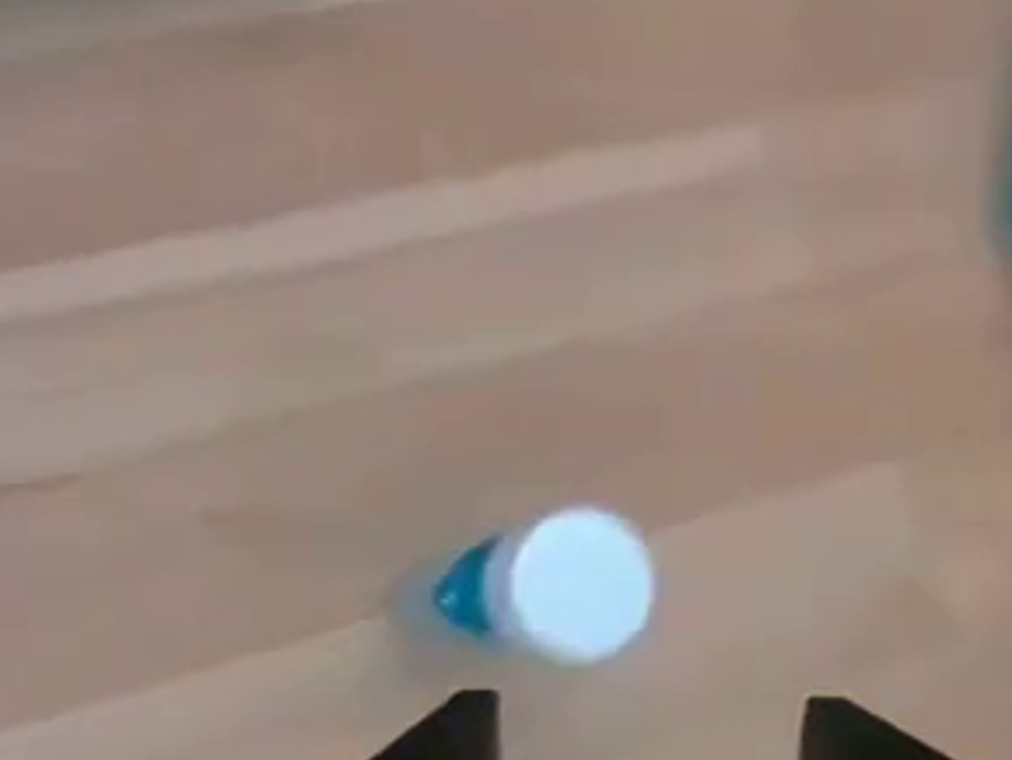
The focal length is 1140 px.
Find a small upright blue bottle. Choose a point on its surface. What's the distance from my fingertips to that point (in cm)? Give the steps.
Where the fingertips would meet: pixel (647, 741), depth ~ 11.0 cm
Small upright blue bottle: pixel (541, 590), depth ~ 16.9 cm
Ahead = object depth - fingertip depth = 16.9 - 11.0 = 5.9 cm
Right of the fingertips ~ -1.0 cm
Down from the fingertips ~ -1.2 cm
Straight-line distance = sqrt(ahead**2 + right**2 + down**2) = sqrt(5.9**2 + (-1.0)**2 + (-1.2)**2) = 6.1 cm
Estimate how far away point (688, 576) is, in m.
0.27
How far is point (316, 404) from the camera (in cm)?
25.4
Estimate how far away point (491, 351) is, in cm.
26.6
